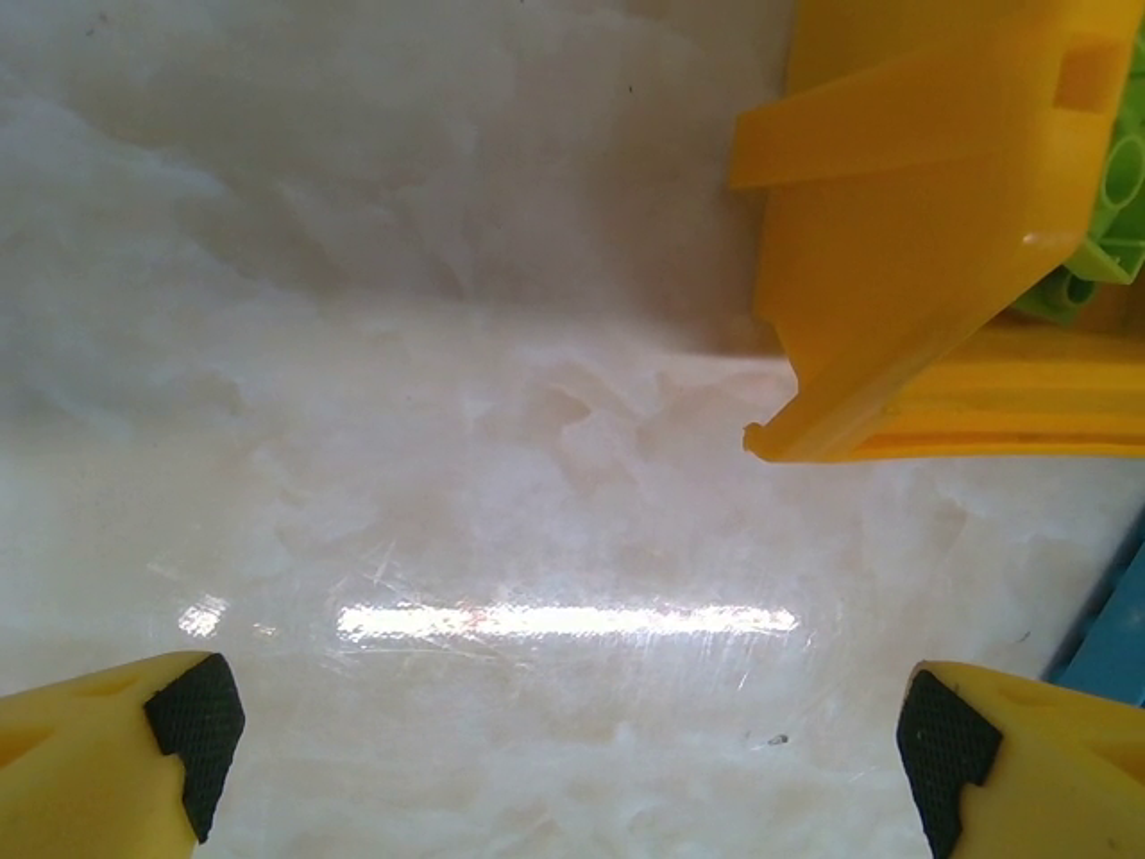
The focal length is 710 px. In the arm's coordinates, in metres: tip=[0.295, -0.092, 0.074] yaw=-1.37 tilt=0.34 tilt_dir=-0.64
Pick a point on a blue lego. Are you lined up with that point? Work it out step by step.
Blue lego: pixel (1099, 661)
Going straight down, the gripper lands at: (492, 530)
Offset right in the image ≈ 0.164 m
Offset up in the image ≈ -0.049 m
Image right, in the arm's axes = (cos(yaw), sin(yaw)) = (cos(-1.37), sin(-1.37)) = (0.199, -0.980)
Image up, in the arm's axes = (-sin(yaw), cos(yaw)) = (0.980, 0.199)
Move = offset right · image right + offset up · image up = 0.164 · (0.199, -0.980) + (-0.049) · (0.980, 0.199) = (-0.015, -0.170) m
Goal = tip + move = (0.295, -0.092) + (-0.015, -0.170) = (0.280, -0.262) m
Distance to move = √((-0.015)² + (-0.170)²) = 0.171 m
Lined up (within 0.02 m)? 0.171 ≥ 0.02, so no
